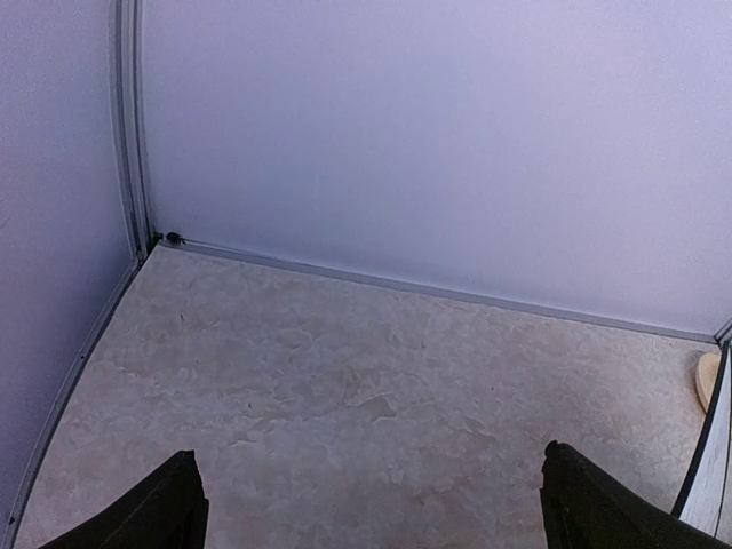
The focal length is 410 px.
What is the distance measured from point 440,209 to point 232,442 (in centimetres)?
37.8

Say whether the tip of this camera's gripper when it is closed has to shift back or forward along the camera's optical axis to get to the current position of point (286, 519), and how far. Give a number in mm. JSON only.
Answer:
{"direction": "forward", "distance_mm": 219}

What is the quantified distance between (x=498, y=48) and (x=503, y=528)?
0.509 m

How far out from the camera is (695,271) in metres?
0.574

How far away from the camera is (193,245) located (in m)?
0.559

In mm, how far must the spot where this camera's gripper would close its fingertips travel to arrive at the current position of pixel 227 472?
304

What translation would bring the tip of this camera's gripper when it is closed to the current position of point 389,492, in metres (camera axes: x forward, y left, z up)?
(0.259, -0.020, -0.159)

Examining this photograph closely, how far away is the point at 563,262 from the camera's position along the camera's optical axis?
573 millimetres

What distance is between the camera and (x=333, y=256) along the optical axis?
58.3cm

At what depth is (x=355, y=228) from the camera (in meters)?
0.549

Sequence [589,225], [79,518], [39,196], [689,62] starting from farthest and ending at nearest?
[589,225] > [689,62] > [39,196] > [79,518]

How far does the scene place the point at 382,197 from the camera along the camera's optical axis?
0.517 meters

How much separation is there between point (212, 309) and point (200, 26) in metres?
0.338

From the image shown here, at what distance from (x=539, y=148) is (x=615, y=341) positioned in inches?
14.19

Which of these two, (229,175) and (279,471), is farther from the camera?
(229,175)

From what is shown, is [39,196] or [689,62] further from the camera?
[689,62]

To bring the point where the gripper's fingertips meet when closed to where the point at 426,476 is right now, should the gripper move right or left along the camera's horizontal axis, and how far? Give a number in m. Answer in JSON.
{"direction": "right", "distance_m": 0.058}

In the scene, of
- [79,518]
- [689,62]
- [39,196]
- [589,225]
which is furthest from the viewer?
[589,225]

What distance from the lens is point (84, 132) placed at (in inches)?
13.92

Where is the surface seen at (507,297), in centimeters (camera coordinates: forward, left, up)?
(62.4, -22.5, -3.6)

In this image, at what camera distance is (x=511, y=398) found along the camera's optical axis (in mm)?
464

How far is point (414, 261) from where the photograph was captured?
0.582 meters

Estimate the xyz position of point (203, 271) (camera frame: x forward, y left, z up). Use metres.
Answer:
(0.514, 0.221, 0.005)

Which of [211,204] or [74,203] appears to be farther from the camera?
[211,204]

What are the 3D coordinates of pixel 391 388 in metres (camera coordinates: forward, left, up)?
(0.445, -0.028, -0.127)

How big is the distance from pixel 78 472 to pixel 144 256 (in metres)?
0.346

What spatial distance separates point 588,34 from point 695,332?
70.1cm
